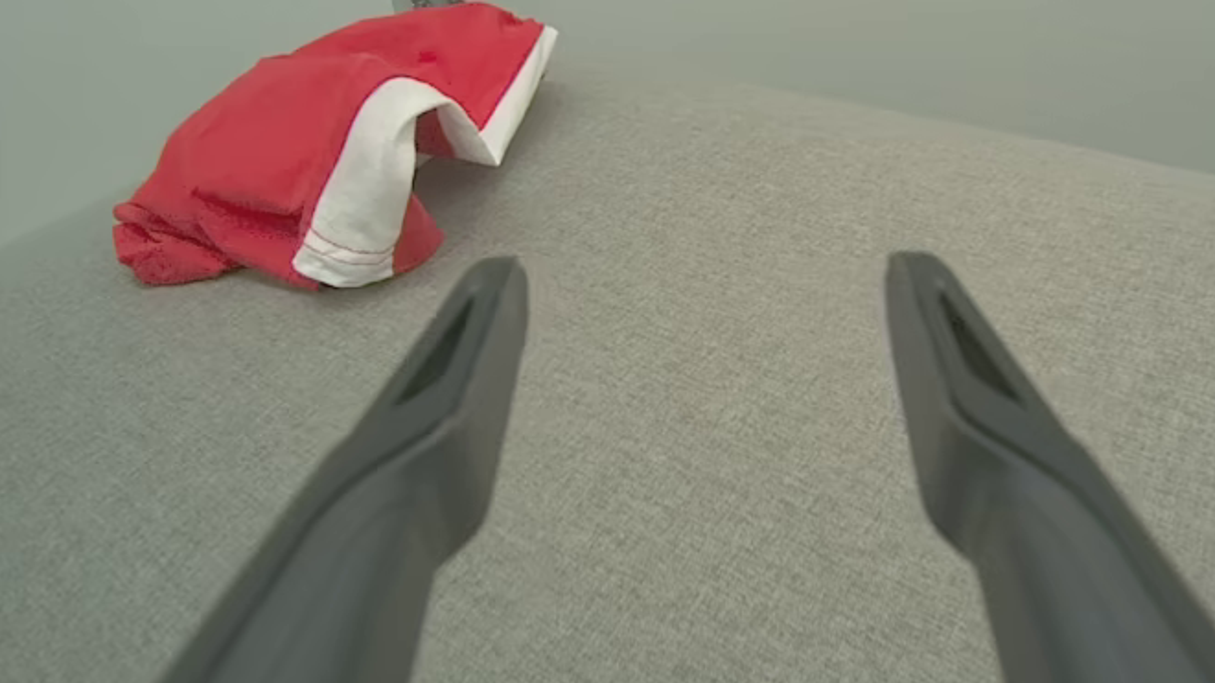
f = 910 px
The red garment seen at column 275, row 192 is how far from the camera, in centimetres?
37.6
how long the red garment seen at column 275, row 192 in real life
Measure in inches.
8.0
